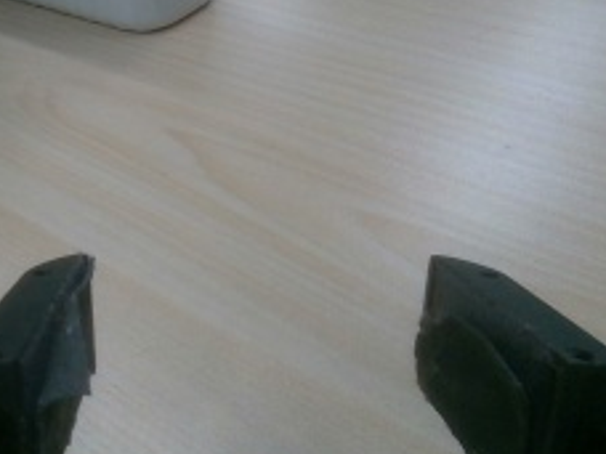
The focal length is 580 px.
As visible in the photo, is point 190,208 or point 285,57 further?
point 285,57

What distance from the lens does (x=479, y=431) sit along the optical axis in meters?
0.09

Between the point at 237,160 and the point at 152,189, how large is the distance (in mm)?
34

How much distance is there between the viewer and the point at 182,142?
22.4 centimetres

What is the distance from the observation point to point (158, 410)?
14.3 cm

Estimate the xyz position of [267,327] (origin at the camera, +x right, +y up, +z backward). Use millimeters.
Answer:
(-11, -29, -164)

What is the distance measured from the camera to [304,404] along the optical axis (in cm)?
14.8

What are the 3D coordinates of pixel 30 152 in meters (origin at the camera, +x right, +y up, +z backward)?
(-0.107, 0.030, -0.215)

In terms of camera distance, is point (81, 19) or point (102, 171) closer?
point (102, 171)

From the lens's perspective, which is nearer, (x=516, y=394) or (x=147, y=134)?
(x=516, y=394)

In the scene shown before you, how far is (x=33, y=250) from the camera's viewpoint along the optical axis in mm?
178

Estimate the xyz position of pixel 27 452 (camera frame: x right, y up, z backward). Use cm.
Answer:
(-3.2, -2.7, -6.2)

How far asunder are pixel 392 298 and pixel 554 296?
1.81 inches

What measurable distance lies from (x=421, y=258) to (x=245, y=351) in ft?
0.21

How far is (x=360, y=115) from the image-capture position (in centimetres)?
24.1

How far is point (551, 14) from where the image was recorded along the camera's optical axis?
0.31 metres

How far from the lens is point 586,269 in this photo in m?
0.19

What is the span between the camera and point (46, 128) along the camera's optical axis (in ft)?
0.74

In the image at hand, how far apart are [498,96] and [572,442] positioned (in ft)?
0.66

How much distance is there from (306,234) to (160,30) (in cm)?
15.9

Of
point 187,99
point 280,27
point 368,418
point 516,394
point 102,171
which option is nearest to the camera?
point 516,394

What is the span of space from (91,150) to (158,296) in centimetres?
8.1

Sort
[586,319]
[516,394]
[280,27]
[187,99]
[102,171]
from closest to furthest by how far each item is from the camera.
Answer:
[516,394], [586,319], [102,171], [187,99], [280,27]
